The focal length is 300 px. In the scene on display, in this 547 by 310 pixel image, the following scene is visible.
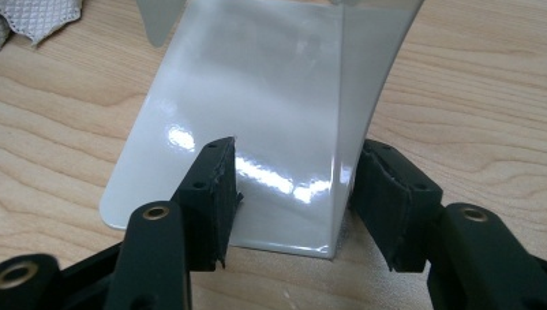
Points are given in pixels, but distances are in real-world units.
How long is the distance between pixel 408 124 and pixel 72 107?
148 mm

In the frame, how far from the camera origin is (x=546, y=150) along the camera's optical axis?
11.8cm

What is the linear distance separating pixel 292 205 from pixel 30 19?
0.175 m

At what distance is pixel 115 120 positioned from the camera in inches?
5.05

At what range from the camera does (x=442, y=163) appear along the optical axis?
0.380 ft

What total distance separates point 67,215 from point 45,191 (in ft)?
0.049

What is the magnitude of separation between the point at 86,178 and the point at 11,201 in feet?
0.090

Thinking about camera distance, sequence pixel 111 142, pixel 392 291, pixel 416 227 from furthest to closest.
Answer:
1. pixel 111 142
2. pixel 392 291
3. pixel 416 227

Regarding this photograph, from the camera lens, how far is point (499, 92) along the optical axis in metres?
0.133

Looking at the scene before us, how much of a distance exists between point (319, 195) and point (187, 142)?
5.7 centimetres

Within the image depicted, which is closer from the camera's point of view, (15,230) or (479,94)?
(15,230)

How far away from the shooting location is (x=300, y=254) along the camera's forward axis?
3.92 inches

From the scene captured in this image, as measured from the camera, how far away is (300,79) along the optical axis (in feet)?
0.450

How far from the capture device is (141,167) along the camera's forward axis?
0.383ft

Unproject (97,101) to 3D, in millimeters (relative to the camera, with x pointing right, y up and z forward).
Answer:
(-80, 24, 134)

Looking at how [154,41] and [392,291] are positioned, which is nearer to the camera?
[392,291]

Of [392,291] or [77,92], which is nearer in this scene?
[392,291]

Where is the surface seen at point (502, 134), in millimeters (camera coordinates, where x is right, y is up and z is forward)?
(95, 8, 122)

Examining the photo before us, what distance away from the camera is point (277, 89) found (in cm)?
13.4

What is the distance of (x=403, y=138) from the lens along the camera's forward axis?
0.122 m

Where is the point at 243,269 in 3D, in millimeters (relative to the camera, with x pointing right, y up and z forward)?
(-10, -38, 98)

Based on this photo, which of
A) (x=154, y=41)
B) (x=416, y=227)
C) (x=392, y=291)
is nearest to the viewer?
(x=416, y=227)
